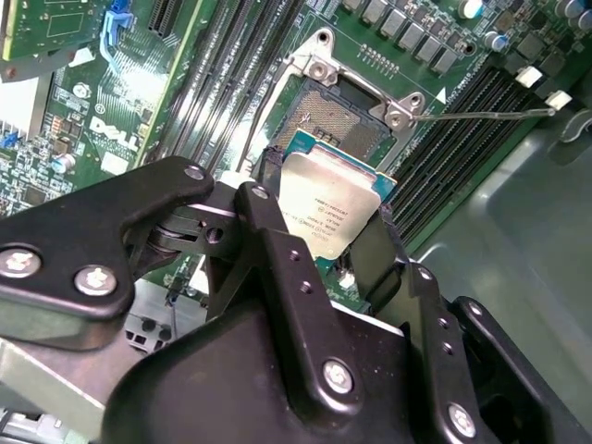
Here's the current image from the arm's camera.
Camera distance of point (x=534, y=266) (centimetres)? Format: JSON
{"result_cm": 16.1}

Depth estimate for point (x=292, y=47), please. Measure in centimetres. Format: JSON
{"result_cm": 17.2}

I'm checking: point (x=507, y=126) further than 15 centimetres from the camera? Format: JSON
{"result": true}

is point (x=526, y=106) further away than 10 centimetres from cam
Format: JSON
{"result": true}

camera to point (x=230, y=185) distance pls
Measure in centimetres. Format: JSON
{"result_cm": 12.2}

